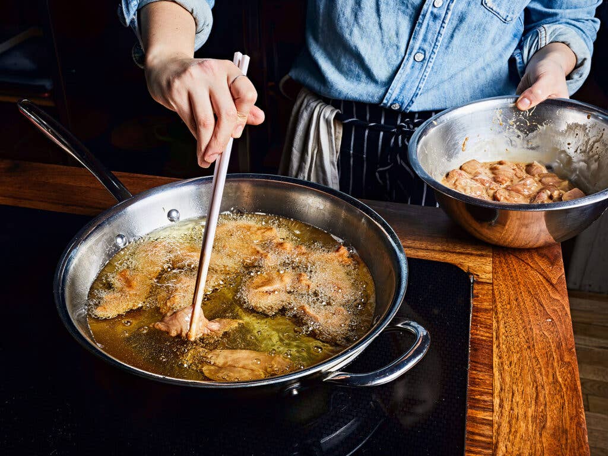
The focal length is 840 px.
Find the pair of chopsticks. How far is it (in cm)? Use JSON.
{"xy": [212, 218], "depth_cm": 76.0}
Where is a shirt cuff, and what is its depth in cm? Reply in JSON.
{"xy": [556, 37], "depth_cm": 104.6}
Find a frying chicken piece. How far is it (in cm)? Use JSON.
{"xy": [236, 363], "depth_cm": 75.1}
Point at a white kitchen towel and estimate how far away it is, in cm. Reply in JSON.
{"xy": [312, 142], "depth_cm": 114.4}
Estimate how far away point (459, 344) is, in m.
0.799
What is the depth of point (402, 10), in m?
1.014
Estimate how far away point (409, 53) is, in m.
1.030
